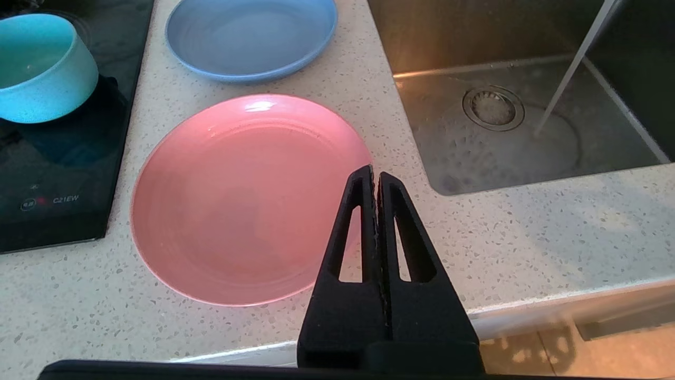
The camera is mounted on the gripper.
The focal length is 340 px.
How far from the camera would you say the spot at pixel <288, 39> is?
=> It's about 42.4 centimetres away.
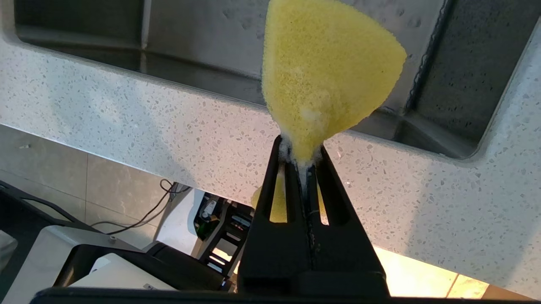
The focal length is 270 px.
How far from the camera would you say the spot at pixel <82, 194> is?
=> It's about 149.6 centimetres away.
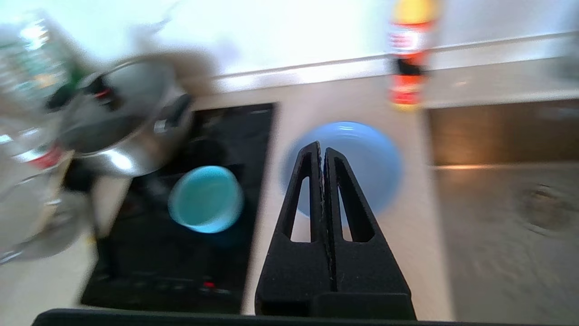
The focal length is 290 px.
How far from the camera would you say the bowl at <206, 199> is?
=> It's about 54.4 centimetres away.
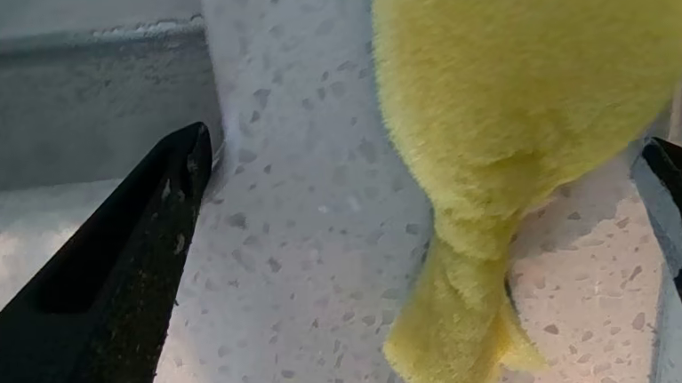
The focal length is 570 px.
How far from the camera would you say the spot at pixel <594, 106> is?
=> It's about 10.6 centimetres away.
